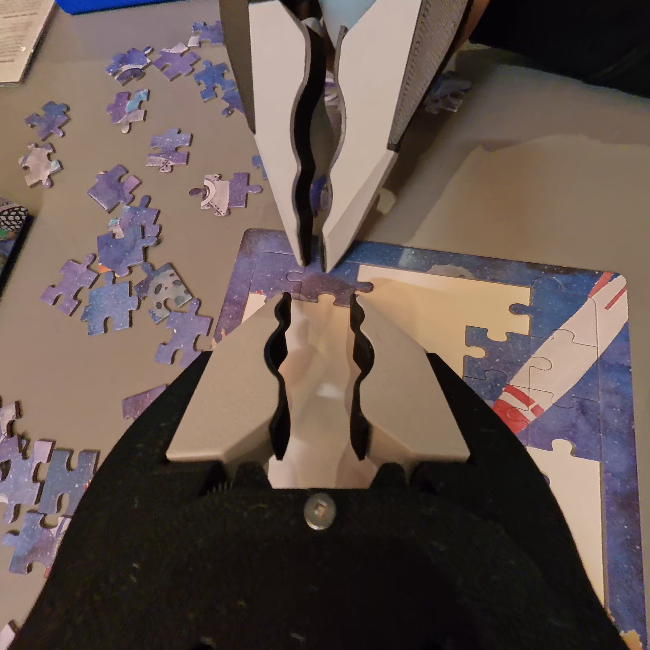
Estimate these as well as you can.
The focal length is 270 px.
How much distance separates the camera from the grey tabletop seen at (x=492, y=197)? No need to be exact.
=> roughly 17 cm
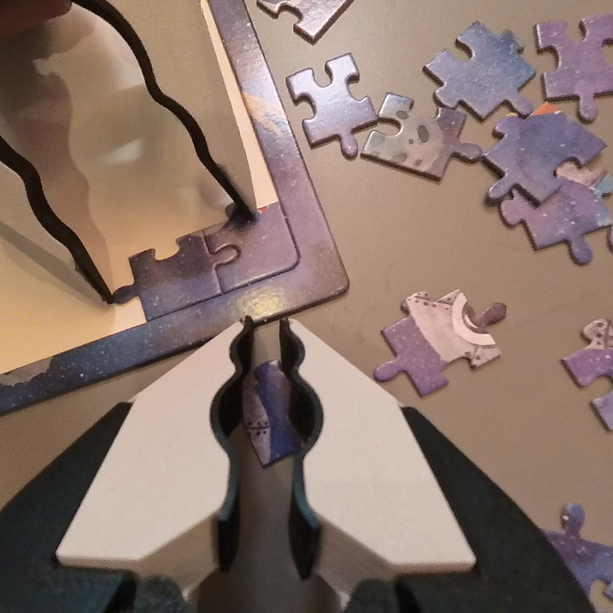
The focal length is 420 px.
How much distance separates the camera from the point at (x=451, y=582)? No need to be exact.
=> roughly 6 cm
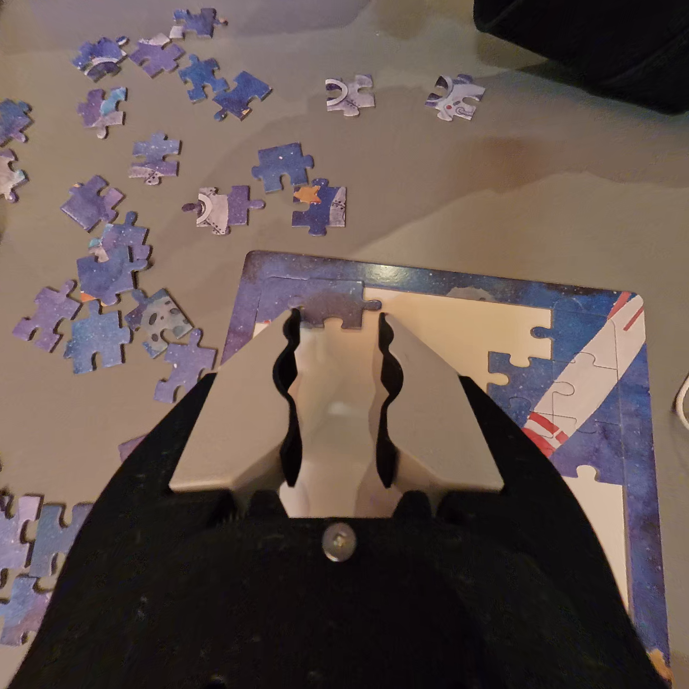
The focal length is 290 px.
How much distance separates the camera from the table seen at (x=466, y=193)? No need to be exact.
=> roughly 17 cm
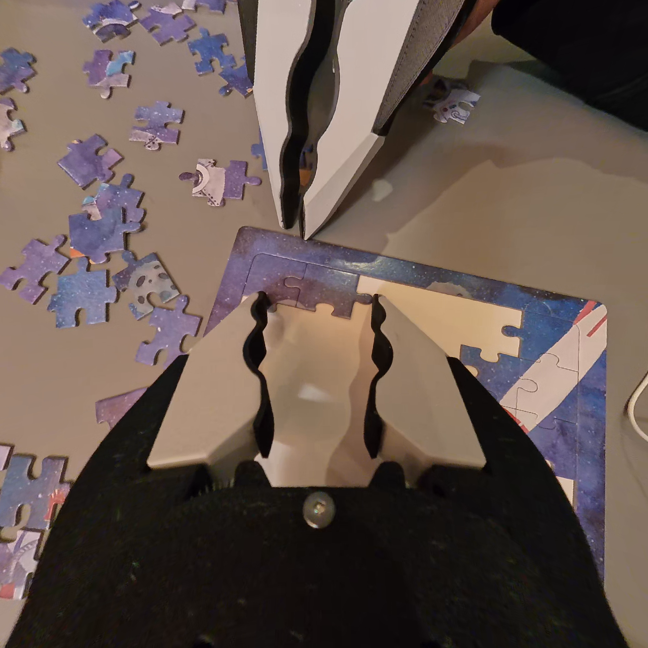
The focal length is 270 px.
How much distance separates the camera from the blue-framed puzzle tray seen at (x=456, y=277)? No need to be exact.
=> roughly 16 cm
